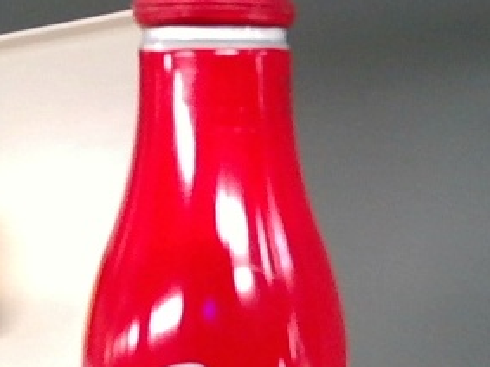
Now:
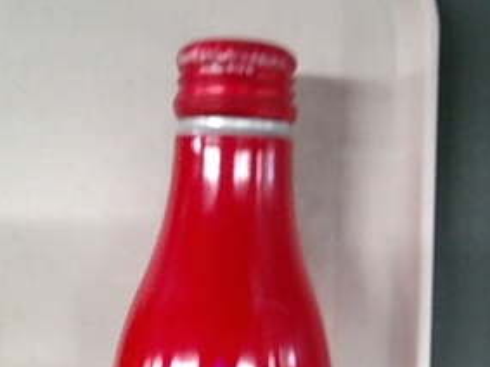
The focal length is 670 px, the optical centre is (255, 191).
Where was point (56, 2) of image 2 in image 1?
[19, 76]
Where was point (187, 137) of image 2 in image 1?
moved
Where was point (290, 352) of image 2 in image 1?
moved
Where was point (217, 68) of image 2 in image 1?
moved
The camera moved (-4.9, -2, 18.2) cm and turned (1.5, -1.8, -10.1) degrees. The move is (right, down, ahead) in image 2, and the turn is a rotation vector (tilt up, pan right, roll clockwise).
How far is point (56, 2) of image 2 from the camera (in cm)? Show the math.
In image 1: (19, 76)
Lens distortion: small
Corrected for the turn = (19, 76) rotated by (-1.5, 1.8, 10.1) degrees = (65, 58)
Disparity in y = 58 - 2 = 56 px
Pixels from centre = 58 - 191 = -133 px
Depth = (focal length × move down - pixels from centre × move ahead) / disparity = (670 × (-2) - (-133) × 18.2) / 56 = (-1340 - (-2420.6)) / 56 = 1080.6 / 56 = 19.3 cm
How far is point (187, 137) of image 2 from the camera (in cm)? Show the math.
In image 1: it moved, so can't triangulate
Depth by eye ≈ 15.4 cm
